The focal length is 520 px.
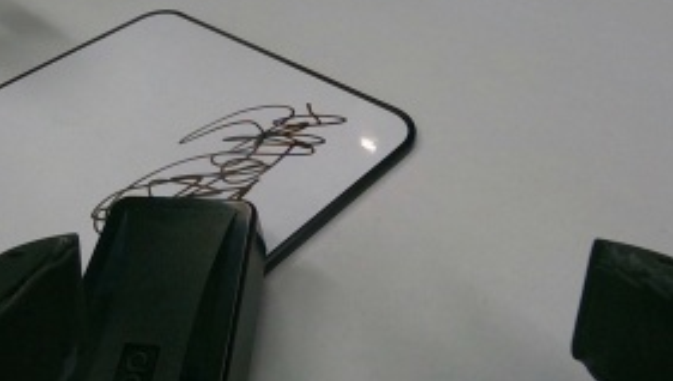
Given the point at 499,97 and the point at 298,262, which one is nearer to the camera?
the point at 298,262

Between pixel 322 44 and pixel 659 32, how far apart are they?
17.7cm

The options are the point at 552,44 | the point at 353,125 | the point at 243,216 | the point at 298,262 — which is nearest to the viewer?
the point at 243,216

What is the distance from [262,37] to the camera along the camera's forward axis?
31.1 cm

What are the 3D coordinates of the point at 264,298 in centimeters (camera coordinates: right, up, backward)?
(-2.5, -3.8, -18.0)

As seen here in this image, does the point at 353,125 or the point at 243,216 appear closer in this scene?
the point at 243,216

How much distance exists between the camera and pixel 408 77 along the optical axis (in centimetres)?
27.5

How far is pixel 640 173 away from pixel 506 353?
0.105 metres

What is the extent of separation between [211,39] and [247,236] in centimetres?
18.5

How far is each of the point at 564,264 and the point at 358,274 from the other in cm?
7.1

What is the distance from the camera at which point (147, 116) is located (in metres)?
0.252

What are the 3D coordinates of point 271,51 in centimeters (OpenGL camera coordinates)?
(-3.7, 7.9, -29.8)

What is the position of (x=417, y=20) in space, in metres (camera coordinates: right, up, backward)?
(0.047, 0.099, -0.317)

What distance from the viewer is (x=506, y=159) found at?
22.9cm

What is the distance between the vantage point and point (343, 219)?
0.676 ft

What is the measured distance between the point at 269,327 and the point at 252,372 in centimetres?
1.7

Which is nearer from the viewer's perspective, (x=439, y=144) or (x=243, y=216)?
(x=243, y=216)

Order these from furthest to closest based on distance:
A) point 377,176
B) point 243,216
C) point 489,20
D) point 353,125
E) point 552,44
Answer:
point 489,20 → point 552,44 → point 353,125 → point 377,176 → point 243,216

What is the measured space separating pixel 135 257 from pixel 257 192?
0.070m

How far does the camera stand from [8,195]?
0.706 feet

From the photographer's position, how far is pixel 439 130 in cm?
24.4

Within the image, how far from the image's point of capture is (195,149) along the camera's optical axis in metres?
0.233

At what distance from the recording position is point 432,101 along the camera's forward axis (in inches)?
10.20
